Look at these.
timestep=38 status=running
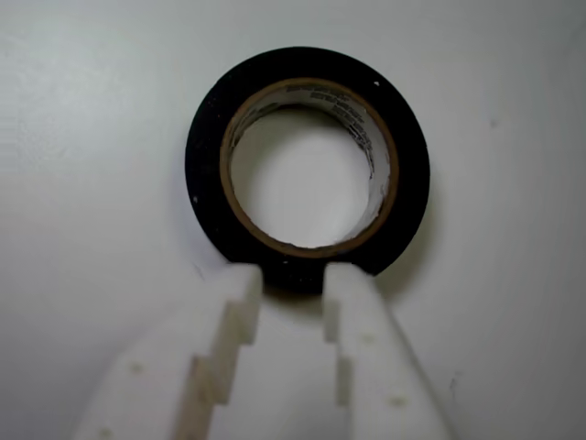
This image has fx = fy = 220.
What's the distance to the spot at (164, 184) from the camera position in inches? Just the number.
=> 6.9
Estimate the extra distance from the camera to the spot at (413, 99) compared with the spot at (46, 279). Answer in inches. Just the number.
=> 1.6
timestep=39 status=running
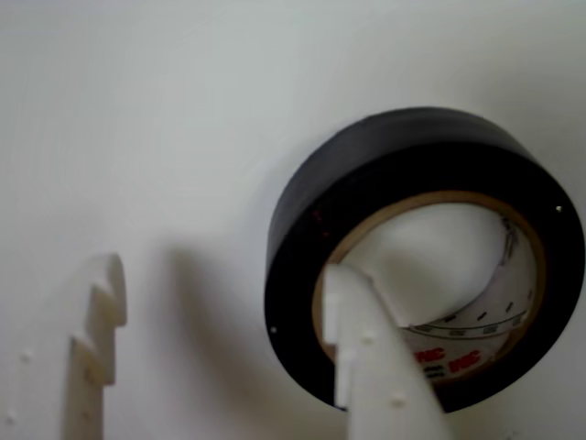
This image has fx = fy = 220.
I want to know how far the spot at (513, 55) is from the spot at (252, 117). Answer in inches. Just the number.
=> 5.0
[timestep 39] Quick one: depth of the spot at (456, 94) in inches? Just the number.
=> 4.2
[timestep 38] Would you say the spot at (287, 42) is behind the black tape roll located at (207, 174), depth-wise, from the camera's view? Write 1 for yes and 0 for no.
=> 1
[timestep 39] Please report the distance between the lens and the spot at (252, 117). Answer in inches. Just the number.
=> 4.2
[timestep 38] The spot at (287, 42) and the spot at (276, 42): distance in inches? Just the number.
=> 0.4
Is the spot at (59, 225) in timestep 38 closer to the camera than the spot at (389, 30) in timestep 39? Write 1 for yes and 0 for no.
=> 0
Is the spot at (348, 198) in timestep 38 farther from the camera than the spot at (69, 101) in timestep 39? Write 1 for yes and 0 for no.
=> 1
